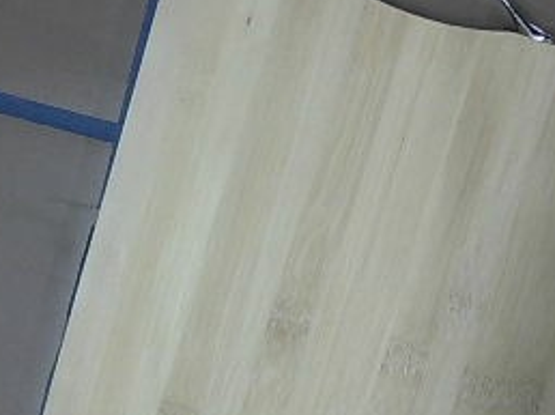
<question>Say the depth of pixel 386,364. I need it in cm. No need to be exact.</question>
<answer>47</answer>
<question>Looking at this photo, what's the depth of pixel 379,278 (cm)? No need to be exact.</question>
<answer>47</answer>
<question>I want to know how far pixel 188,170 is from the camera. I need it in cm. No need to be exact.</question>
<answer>49</answer>
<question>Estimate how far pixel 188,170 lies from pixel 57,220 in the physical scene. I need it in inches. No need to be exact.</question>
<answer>3</answer>
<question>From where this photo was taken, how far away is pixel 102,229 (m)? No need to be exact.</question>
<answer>0.50</answer>
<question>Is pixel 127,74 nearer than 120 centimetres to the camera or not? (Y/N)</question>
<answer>Y</answer>
